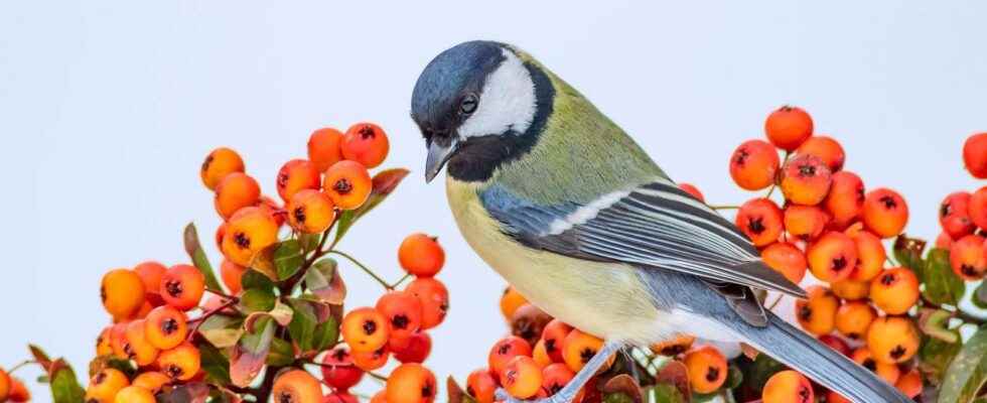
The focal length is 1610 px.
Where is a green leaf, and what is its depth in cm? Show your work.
Pixel: (251, 352)
Opposite edges: (235, 384), (269, 317)
Apparent size = sqrt((269 - 235)**2 + (384 - 317)**2) = 75 px
Real size ~ 1.5 cm
Distance = focal length * real size / apparent size = 1610 * 1.5 / 75 = 32.2 cm
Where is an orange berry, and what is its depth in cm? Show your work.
Pixel: (248, 235)
Opposite edges: (227, 258), (268, 214)
Apparent size = sqrt((268 - 227)**2 + (258 - 214)**2) = 60 px
Real size ~ 1.2 cm
Distance = focal length * real size / apparent size = 1610 * 1.2 / 60 = 32.2 cm
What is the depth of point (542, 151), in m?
0.393
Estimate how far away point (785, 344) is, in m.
0.356
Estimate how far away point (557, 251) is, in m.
0.379
